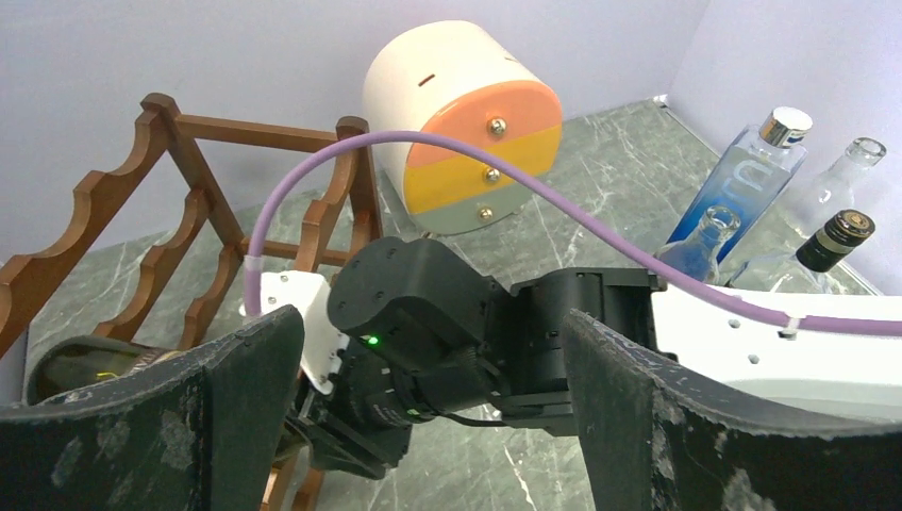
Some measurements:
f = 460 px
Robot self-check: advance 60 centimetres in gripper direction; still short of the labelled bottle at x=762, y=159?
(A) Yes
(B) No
B
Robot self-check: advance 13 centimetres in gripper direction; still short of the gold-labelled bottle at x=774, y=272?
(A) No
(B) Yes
B
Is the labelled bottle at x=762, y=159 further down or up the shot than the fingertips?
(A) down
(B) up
B
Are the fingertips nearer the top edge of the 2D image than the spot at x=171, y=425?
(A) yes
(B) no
A
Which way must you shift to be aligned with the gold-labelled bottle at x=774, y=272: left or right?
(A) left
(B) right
B
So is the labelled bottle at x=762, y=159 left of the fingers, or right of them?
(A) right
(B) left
A
